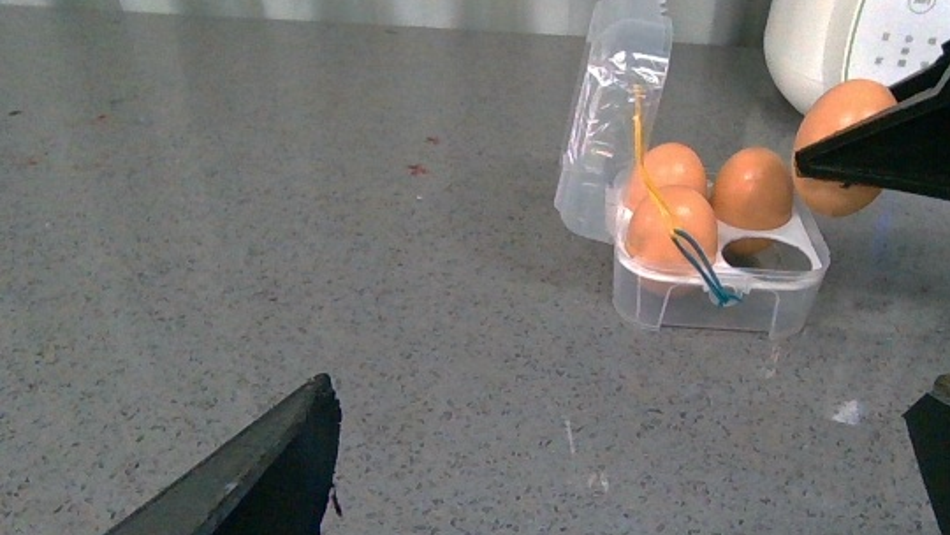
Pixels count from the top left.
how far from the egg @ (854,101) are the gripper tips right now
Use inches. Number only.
9.0
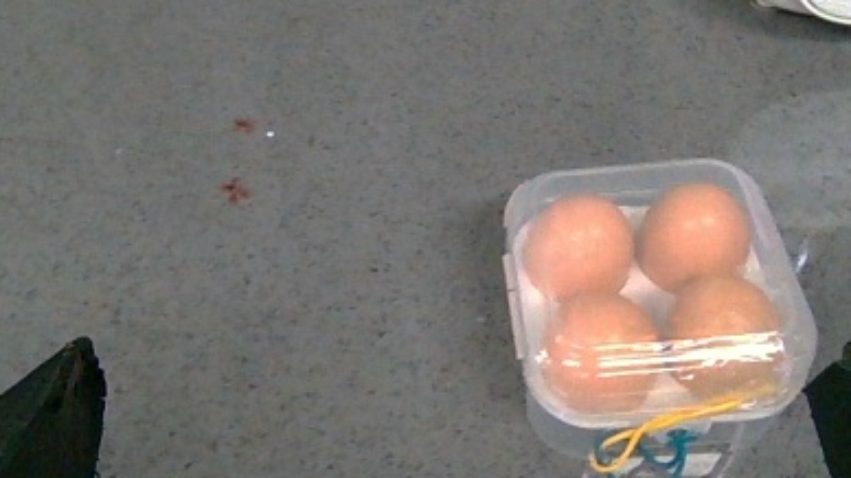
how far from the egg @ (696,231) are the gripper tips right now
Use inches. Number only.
9.9
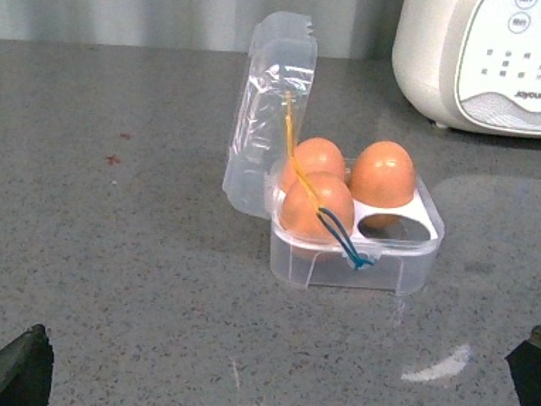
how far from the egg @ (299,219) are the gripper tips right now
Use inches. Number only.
8.7
